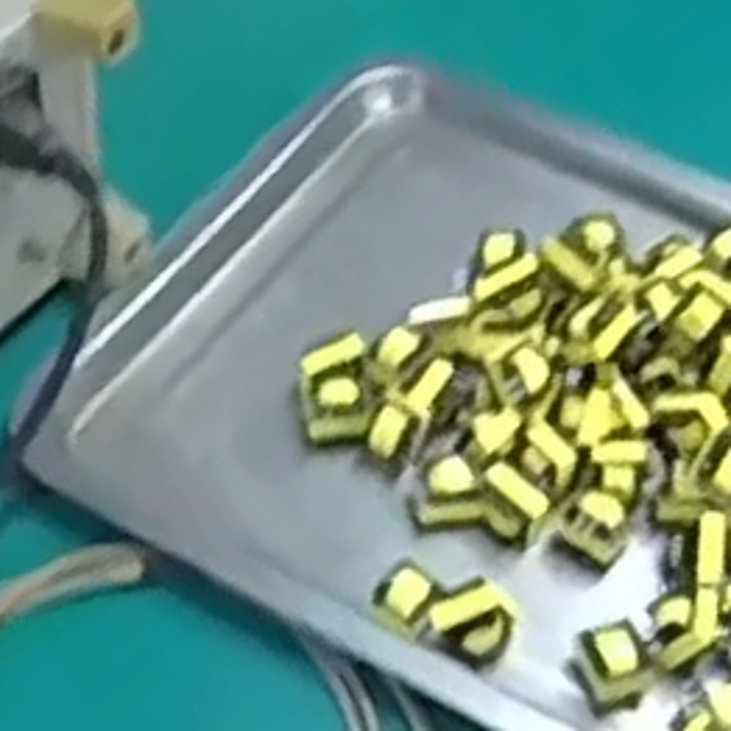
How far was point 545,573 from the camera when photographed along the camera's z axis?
61.6 cm

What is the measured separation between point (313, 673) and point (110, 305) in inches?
7.38

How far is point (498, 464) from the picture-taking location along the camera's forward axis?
2.030 feet

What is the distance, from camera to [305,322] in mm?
678

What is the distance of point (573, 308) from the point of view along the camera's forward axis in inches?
26.25

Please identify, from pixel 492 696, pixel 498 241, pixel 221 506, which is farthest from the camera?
pixel 498 241

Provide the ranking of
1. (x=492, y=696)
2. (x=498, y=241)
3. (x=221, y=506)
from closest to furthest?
(x=492, y=696) → (x=221, y=506) → (x=498, y=241)

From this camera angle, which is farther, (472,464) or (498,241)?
(498,241)

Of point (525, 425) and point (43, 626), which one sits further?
point (525, 425)

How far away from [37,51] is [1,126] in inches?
1.47

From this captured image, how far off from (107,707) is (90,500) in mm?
80

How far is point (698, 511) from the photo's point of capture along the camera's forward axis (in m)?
0.610

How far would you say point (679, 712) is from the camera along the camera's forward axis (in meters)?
0.565

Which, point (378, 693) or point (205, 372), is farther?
point (205, 372)

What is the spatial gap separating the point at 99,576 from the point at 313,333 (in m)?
0.148

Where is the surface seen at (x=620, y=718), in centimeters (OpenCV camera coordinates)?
(8.5, 11.8, 56.8)

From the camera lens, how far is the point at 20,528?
596 mm

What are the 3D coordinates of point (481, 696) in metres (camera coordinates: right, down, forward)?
(0.038, 0.108, 0.553)

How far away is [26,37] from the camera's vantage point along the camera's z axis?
60.5 cm

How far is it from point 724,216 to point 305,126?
17.8 centimetres

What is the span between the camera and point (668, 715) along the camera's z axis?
1.869 feet

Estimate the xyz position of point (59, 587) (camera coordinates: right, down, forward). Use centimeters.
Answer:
(-10.4, 7.6, 57.2)

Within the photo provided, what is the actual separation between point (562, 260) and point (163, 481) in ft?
0.577
